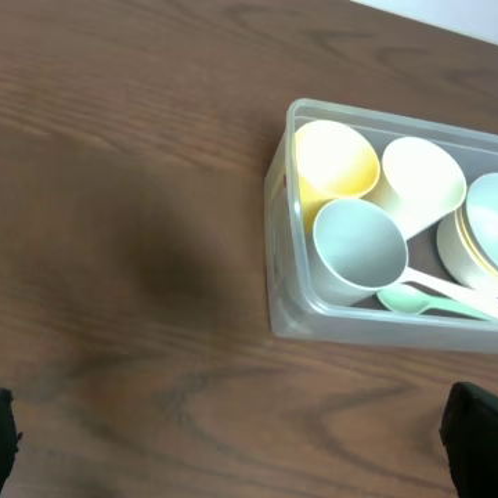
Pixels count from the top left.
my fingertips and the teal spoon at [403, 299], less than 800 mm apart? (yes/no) Yes
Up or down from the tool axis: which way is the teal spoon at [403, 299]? Down
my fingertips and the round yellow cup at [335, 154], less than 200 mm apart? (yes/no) No
